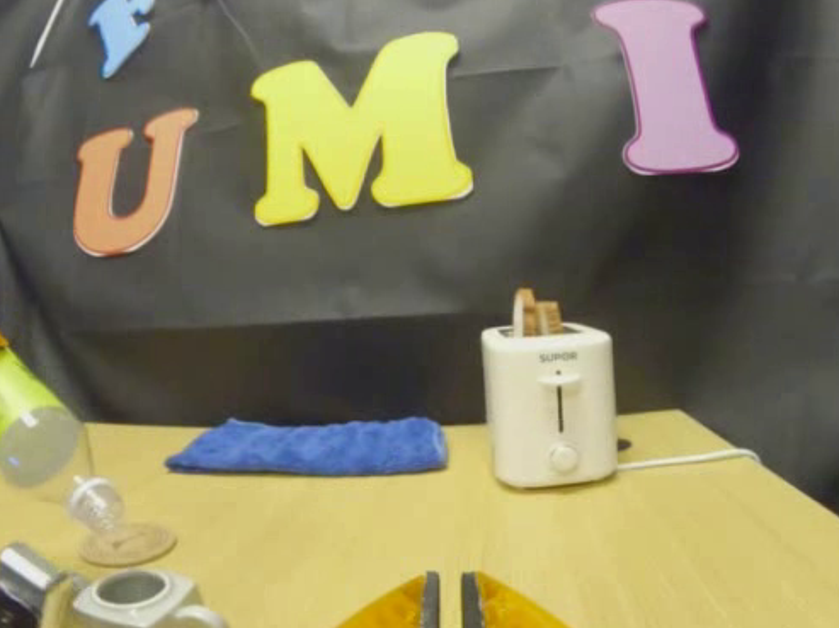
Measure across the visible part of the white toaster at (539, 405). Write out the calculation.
True span ≈ 12.7 cm
Opposite edges: (485, 409), (614, 401)
Span in pixels = √((614 - 485)² + (409 - 401)²) = 129 px
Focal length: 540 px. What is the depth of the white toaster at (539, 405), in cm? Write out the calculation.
Depth = focal length · true span / span in pixels = 540 · 12.7 / 129 = 53.2 cm
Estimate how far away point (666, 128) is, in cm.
62.7
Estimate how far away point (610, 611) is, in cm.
28.4
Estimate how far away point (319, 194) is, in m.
0.79
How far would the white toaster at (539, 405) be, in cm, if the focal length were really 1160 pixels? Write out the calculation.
Depth = focal length · true span / span in pixels = 1160 · 12.7 / 129 = 114.2 cm
